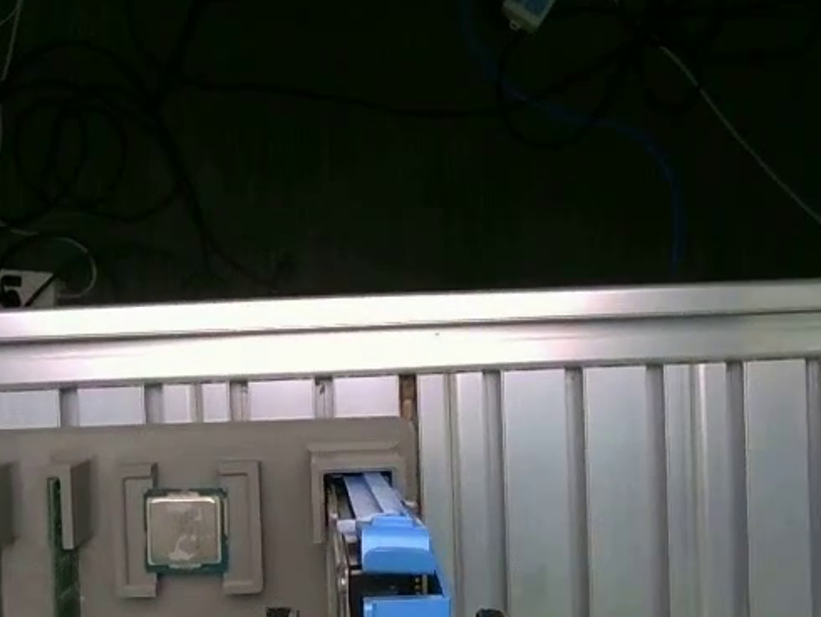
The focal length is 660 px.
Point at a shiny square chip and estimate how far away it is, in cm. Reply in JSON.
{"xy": [185, 527], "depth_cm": 29.0}
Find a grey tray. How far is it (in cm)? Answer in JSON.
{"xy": [273, 451], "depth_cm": 30.3}
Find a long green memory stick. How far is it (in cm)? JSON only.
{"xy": [69, 589], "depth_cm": 28.8}
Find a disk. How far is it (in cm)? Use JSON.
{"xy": [392, 544], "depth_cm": 16.0}
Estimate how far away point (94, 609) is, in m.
0.301
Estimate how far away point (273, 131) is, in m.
1.125
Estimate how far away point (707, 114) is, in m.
1.145
